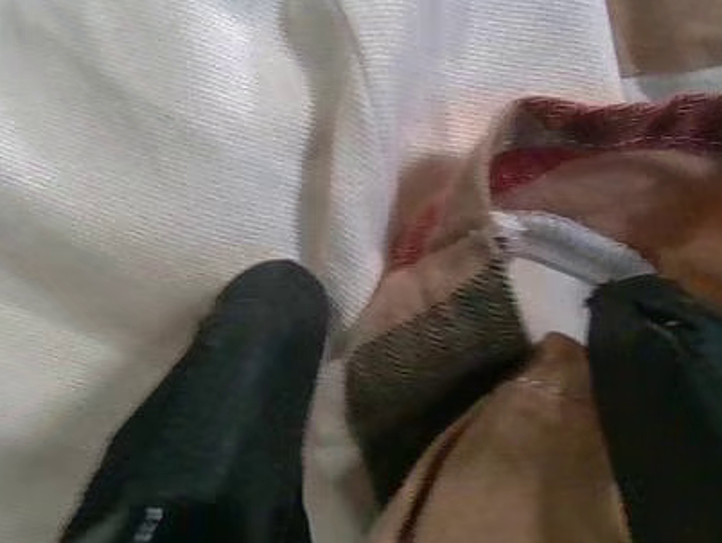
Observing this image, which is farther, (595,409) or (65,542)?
(595,409)

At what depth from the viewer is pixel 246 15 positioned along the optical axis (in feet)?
0.38

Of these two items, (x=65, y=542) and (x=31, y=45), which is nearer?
(x=65, y=542)

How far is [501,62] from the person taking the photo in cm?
11.9

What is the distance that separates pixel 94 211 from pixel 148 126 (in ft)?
0.05

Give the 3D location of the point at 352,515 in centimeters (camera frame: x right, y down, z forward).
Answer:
(-0.1, 3.8, 11.5)

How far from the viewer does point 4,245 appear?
0.388 ft

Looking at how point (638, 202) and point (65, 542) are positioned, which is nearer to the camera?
point (65, 542)

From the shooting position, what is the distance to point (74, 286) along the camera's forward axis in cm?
11.7

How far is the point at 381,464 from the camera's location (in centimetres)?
11.6

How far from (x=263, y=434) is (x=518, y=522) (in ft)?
0.15

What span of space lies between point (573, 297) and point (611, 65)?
0.04 meters

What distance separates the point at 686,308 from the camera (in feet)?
0.29

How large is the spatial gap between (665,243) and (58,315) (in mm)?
98

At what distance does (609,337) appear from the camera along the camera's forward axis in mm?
100

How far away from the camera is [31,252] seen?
117 mm

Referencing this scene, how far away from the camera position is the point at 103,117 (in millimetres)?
114

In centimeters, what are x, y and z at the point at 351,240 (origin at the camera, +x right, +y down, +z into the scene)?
(-0.1, -0.5, 11.1)

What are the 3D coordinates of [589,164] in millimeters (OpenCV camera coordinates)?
(37, -17, 116)

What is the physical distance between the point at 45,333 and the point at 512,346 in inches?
2.87

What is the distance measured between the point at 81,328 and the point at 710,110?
0.10 m
